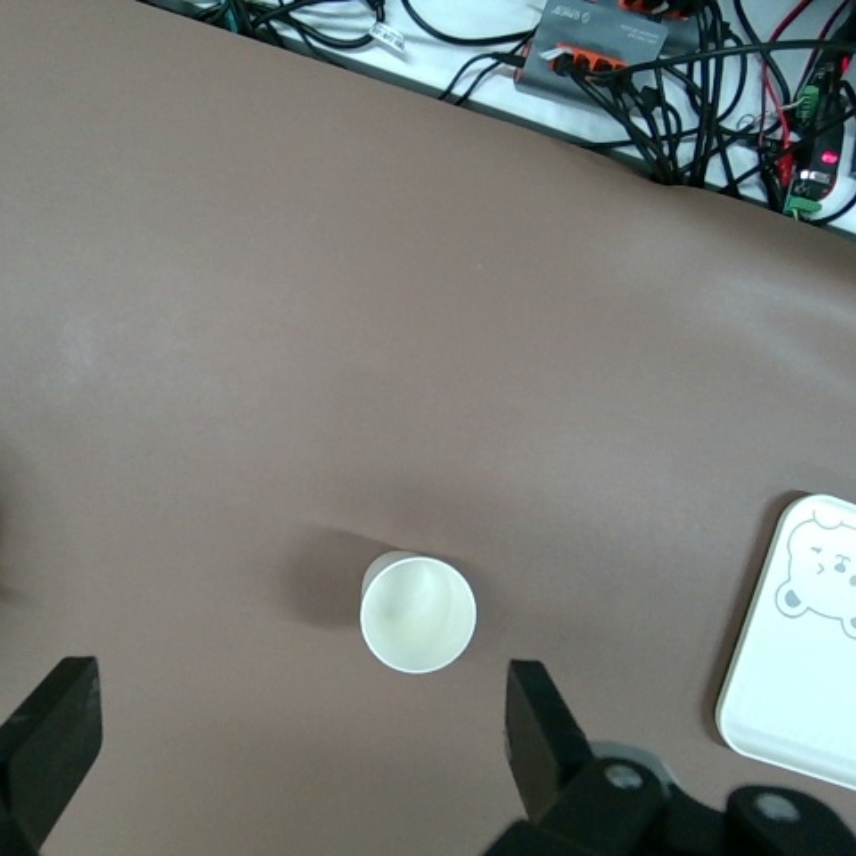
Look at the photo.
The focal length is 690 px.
How far to the left or right of where the gripper is pointing is the white cup?
Right: 65mm.

200mm forward along the gripper axis — would that still leave it short of the white cup? True or false?
True.

